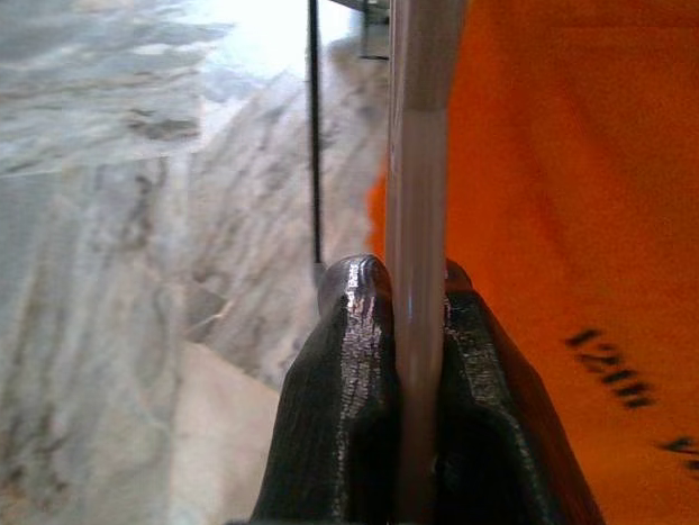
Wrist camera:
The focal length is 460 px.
Quick sanity check: the point at 255,102 more than 550 millimetres out from the camera? Write 1 for yes and 0 for no.
=> 1
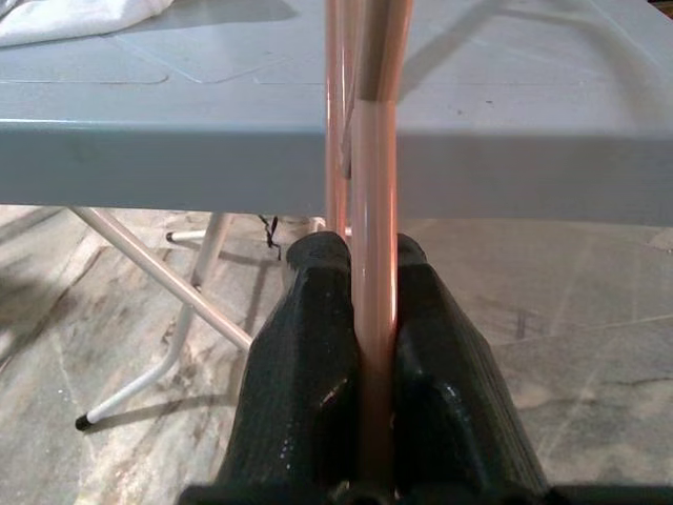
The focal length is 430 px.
Quick sanity check: the point at 48,101 more than 300 millimetres out from the camera? Write 1 for yes and 0 for no.
=> 0
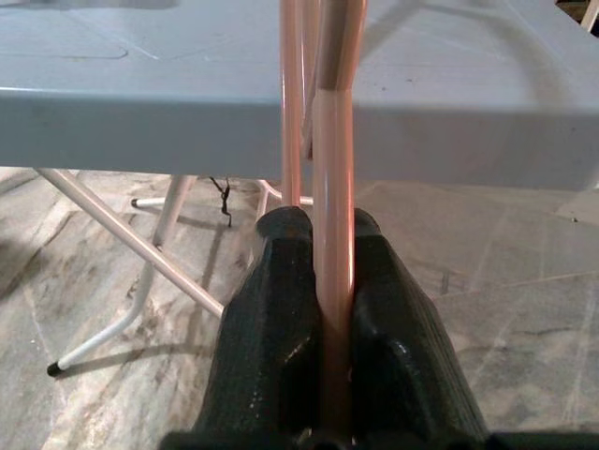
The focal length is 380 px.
Quick sanity check: the point at 446,157 more than 400 millimetres out from the camera? Write 1 for yes and 0 for no.
=> 0
